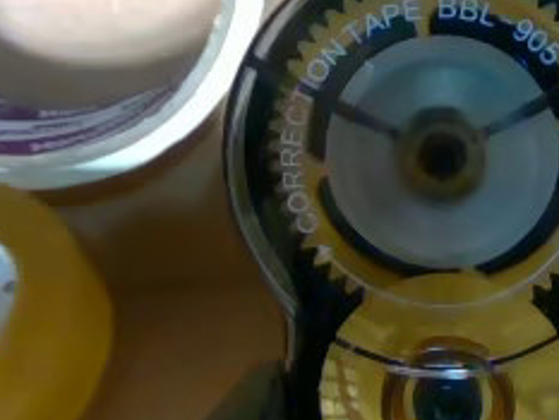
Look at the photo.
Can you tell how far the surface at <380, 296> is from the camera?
8.5 centimetres

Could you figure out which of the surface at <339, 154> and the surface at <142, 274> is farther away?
the surface at <142, 274>

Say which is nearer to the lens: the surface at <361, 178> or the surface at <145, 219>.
the surface at <361, 178>

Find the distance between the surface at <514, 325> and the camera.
8.1 centimetres

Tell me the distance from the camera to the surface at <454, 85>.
8.2 centimetres

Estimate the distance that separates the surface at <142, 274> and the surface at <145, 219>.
1.5 centimetres

